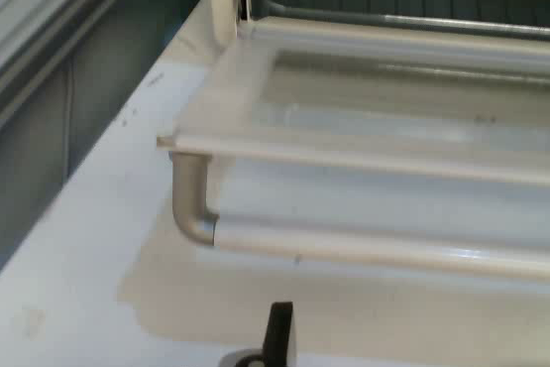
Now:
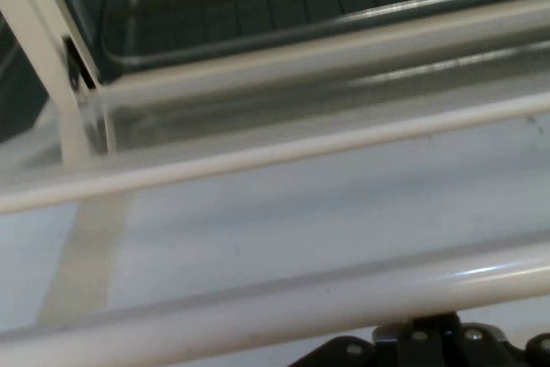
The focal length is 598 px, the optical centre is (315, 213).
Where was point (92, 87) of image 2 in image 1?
[244, 19]
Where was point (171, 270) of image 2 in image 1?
[274, 176]
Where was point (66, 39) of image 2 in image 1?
out of view
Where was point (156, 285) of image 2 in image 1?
[261, 183]
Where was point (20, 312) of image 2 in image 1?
[158, 174]
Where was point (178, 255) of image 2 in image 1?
[280, 167]
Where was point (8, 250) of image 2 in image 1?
[152, 125]
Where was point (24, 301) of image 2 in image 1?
[162, 166]
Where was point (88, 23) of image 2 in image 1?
out of view
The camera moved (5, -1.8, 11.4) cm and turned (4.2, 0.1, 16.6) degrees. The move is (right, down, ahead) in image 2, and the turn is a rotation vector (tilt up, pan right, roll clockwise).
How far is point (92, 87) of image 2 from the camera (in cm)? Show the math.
Same point in image 1: (244, 19)
Lens distortion: small
Corrected for the turn = (244, 19) rotated by (-4.2, -0.1, -16.6) degrees = (199, 93)
Parallax in x = 199 - 92 = 107 px
Pixels from centre = 199 - 315 = -116 px
Depth = (focal length × move right - pixels from centre × move ahead) / parallax = (598 × 5 - (-116) × 11.4) / 107 = (2990 - (-1322.4)) / 107 = 4312.4 / 107 = 40.3 cm
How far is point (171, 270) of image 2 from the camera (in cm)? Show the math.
Same point in image 1: (274, 176)
Lens distortion: small
Corrected for the turn = (274, 176) rotated by (-4.2, -0.1, -16.6) degrees = (270, 233)
Parallax in x = 270 - 171 = 99 px
Pixels from centre = 270 - 315 = -45 px
Depth = (focal length × move right - pixels from centre × move ahead) / parallax = (598 × 5 - (-45) × 11.4) / 99 = (2990 - (-513)) / 99 = 3503 / 99 = 35.4 cm
